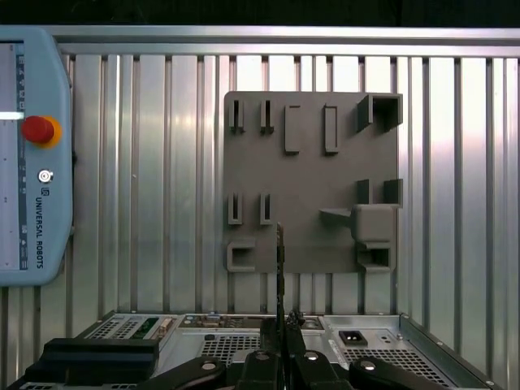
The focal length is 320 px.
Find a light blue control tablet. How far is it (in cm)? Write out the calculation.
Location: (32, 153)
Edges: (36, 28), (36, 284)
Span in the image = 284 - 28 = 256 px
Real span ≈ 28.8 cm
Depth = focal length × real span / span in the image = 320 × 28.8 / 256 = 36.0 cm
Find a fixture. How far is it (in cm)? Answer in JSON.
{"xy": [309, 187], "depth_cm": 38.3}
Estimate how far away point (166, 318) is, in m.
0.357
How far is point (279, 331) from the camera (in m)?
0.143
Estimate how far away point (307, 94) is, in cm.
38.3
